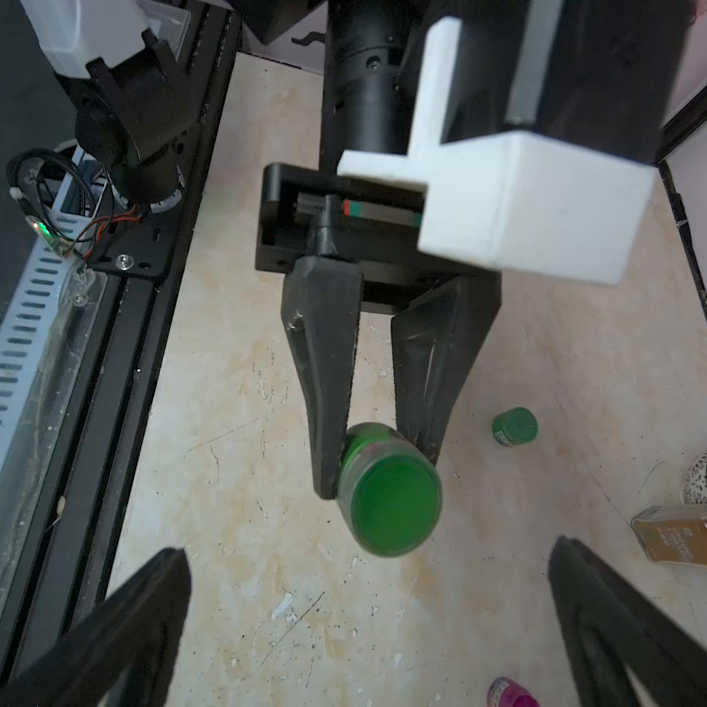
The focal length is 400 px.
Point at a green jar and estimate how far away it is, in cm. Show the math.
Position in the image: (391, 496)
Edges: (338, 482), (442, 500)
Size in the image = √((442 - 338)² + (500 - 482)²) = 106 px
Real size ≈ 3.5 cm
Distance from the camera = focal length · real size / size in the image = 400 · 3.5 / 106 = 13.2 cm
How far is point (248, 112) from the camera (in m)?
0.506
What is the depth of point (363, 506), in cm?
12.4
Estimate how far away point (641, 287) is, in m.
0.569
